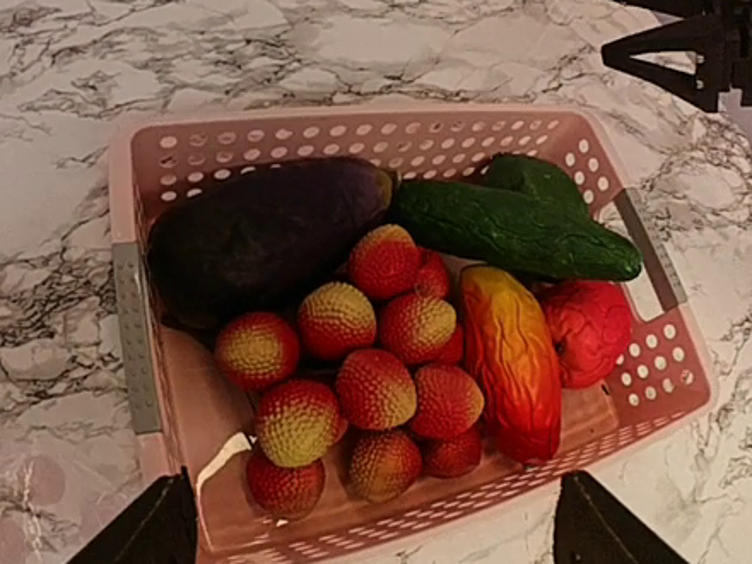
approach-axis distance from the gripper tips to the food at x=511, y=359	0.163 m.
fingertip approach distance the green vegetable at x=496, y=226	0.208 m.
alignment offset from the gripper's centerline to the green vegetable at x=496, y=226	0.067 m to the right / 0.048 m down.
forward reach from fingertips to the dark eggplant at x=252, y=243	0.165 m.
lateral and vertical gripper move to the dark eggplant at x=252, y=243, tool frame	0.054 m to the left / 0.035 m down.
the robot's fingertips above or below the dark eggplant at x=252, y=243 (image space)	Below.
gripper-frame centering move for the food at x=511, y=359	0.072 m to the right / 0.101 m down.
